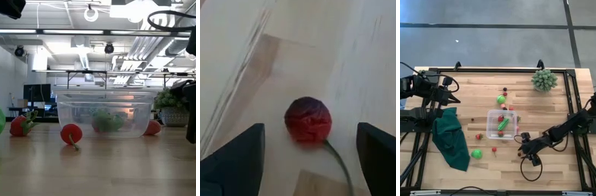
* **the dark red cherry at column 308, row 119 depth estimate:** 4 in
* **the spot at pixel column 316, row 65 camera range:** 5 in
* **the spot at pixel column 319, row 4/the spot at pixel column 295, row 193 closer to camera:** the spot at pixel column 295, row 193
* **the spot at pixel column 327, row 165 z distance from camera:** 5 in
* **the spot at pixel column 327, row 165 to the spot at pixel column 316, row 65 dist:** 2 in
* **the spot at pixel column 372, row 24 depth from viewpoint:** 6 in
* **the spot at pixel column 258, row 29 z-depth:** 6 in
* **range to the spot at pixel column 385, row 18:** 6 in
